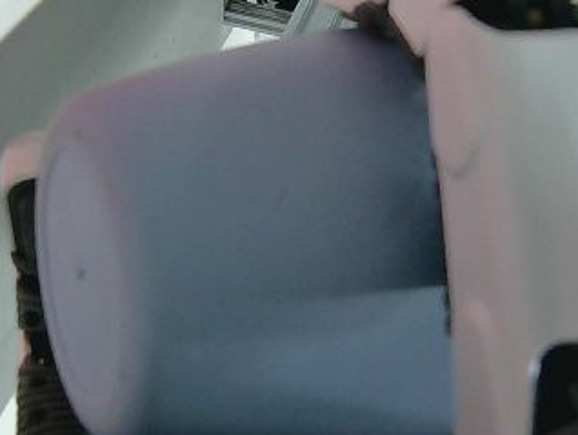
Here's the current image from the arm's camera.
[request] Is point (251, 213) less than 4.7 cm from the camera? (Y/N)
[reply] N
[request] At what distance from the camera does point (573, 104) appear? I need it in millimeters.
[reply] approximately 81 mm
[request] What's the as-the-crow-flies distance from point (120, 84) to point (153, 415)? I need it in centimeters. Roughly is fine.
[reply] approximately 4 cm
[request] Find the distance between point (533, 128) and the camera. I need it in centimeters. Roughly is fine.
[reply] approximately 8 cm
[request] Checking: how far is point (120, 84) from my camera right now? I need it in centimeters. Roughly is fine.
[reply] approximately 11 cm
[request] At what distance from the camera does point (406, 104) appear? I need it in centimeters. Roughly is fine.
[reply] approximately 11 cm
